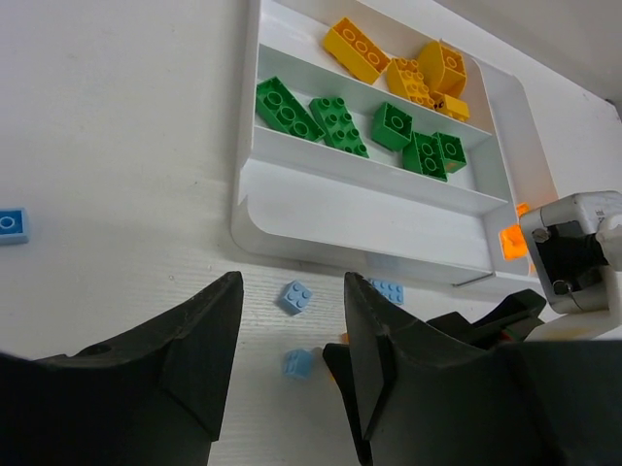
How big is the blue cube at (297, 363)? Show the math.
True size: about 1.7 cm
Endpoints: (294, 378), (301, 350)
Apparent size = sqrt((301 - 294)^2 + (378 - 350)^2) = 29 px
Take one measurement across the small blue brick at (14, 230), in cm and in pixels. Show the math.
True size: about 1.8 cm
Endpoints: (14, 209), (14, 244)
Apparent size = 244 - 209 = 35 px
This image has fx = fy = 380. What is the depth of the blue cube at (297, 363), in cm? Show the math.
Depth = focal length * true size / apparent size = 380 * 1.7 / 29 = 22.3 cm
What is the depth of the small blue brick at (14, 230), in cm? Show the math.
Depth = focal length * true size / apparent size = 380 * 1.8 / 35 = 19.5 cm
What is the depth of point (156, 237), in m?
0.23
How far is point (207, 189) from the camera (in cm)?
26.1
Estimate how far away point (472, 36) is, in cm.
53.7
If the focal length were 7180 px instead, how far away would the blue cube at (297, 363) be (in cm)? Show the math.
Depth = focal length * true size / apparent size = 7180 * 1.7 / 29 = 420.9 cm
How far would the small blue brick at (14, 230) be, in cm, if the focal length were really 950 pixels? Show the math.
Depth = focal length * true size / apparent size = 950 * 1.8 / 35 = 48.9 cm
